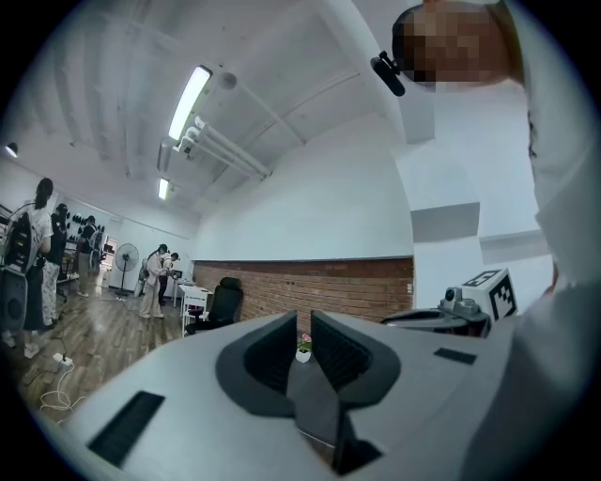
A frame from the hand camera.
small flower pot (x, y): (x=302, y=349)
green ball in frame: false
